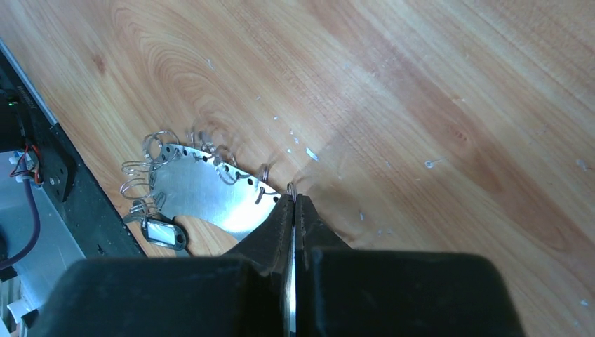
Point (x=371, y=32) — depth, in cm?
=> 11.8
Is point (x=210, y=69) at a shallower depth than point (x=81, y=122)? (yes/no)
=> yes
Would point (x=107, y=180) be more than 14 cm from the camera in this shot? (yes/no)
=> yes
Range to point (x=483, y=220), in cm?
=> 11.4
